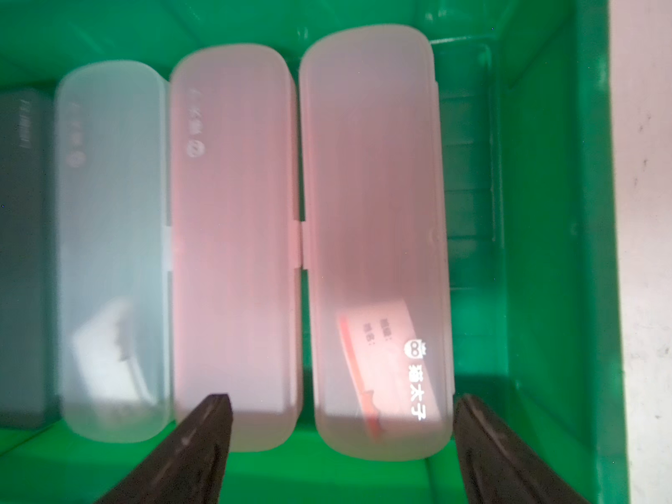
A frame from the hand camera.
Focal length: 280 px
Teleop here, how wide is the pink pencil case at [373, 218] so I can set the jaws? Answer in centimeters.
7.5cm

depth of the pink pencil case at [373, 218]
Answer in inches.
5.8in

